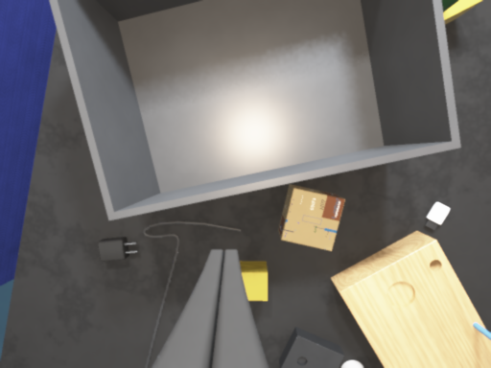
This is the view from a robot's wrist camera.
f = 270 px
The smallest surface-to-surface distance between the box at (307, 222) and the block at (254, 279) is 0.051 m.
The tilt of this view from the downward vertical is 7°.
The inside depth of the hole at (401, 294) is 0.006 m.
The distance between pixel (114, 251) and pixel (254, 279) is 0.207 m.
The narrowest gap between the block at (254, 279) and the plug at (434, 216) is 0.232 m.
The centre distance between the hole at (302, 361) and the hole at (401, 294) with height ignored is 0.171 m.
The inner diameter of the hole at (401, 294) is 0.037 m.
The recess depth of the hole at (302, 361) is 0.005 m.
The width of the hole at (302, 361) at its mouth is 0.015 m.
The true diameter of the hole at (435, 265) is 0.016 m.
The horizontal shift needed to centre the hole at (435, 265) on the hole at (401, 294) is 0.059 m.
